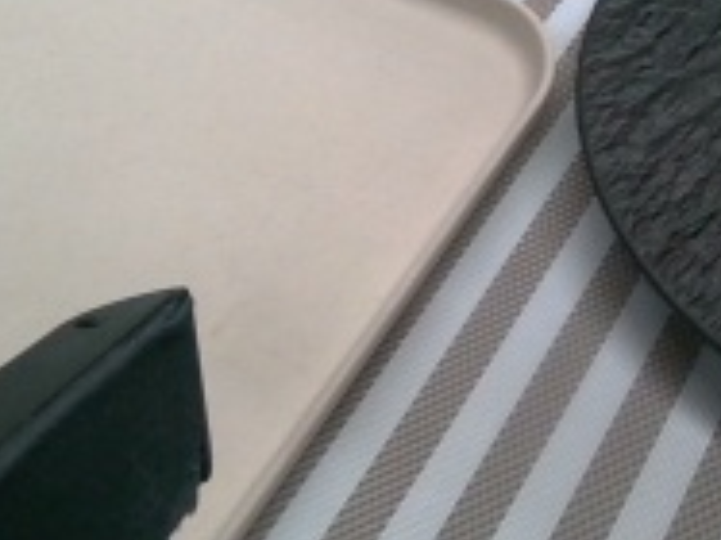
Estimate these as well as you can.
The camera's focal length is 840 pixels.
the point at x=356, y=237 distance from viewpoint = 234 mm.
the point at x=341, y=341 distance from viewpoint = 219 mm.
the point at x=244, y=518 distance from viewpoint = 197 mm.
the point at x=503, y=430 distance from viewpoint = 201 mm.
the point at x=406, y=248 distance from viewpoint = 229 mm.
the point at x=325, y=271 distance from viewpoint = 230 mm.
